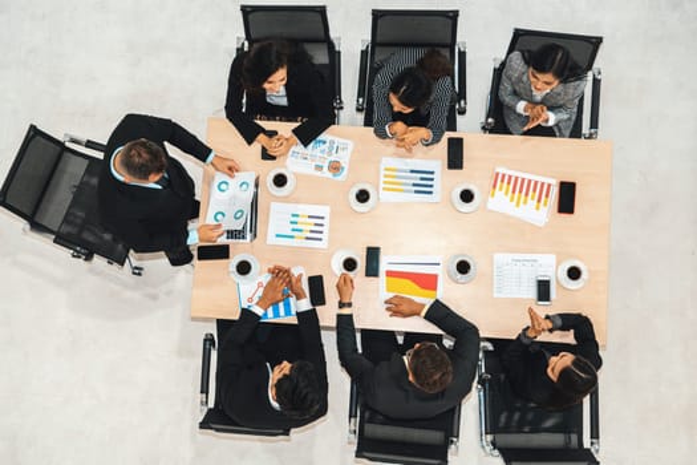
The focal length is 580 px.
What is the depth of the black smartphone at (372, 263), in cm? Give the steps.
Edges: (373, 246), (371, 277)
True span across the line of sight ≈ 14.4 cm
Apparent span = √((373 - 371)² + (277 - 246)²) = 31 px
Distance from the camera = focal length × true span / apparent span = 580 × 14.4 / 31 = 269.4 cm
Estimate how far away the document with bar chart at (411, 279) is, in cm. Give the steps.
Edges: (380, 279), (441, 279)
True span across the line of sight ≈ 28.5 cm
Apparent span = 441 - 380 = 61 px
Distance from the camera = focal length × true span / apparent span = 580 × 28.5 / 61 = 271.0 cm
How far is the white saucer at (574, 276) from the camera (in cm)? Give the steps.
Edges: (556, 274), (588, 274)
True span across the line of sight ≈ 14.5 cm
Apparent span = 588 - 556 = 32 px
Distance from the camera = focal length × true span / apparent span = 580 × 14.5 / 32 = 262.8 cm
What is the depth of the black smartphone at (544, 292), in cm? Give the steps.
Edges: (544, 277), (544, 305)
True span across the line of sight ≈ 12.7 cm
Apparent span = 305 - 277 = 28 px
Distance from the camera = focal length × true span / apparent span = 580 × 12.7 / 28 = 263.1 cm
